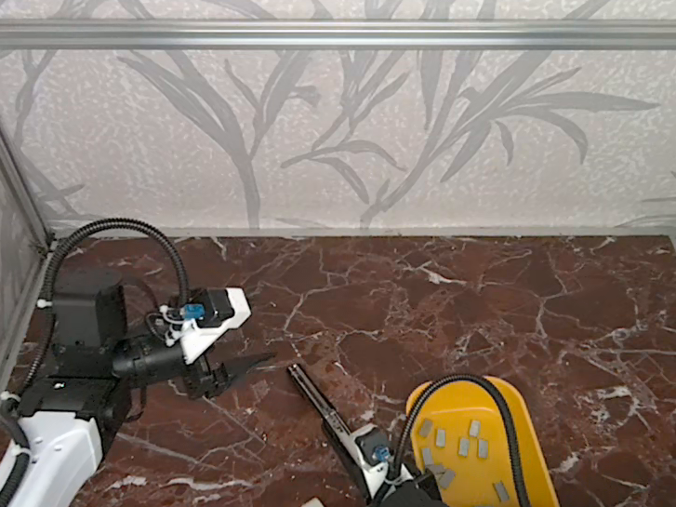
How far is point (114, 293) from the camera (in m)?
0.65
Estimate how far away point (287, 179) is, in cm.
119.6
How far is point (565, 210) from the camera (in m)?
1.26
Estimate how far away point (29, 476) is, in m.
0.51
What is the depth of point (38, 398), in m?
0.60
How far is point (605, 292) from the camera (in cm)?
117.0
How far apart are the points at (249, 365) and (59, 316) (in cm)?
19.8
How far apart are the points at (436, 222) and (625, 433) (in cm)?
49.5
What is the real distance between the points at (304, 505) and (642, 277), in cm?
71.1
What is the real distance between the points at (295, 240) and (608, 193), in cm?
56.8
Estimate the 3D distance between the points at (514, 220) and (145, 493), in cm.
79.1
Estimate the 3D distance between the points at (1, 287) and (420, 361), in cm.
71.3
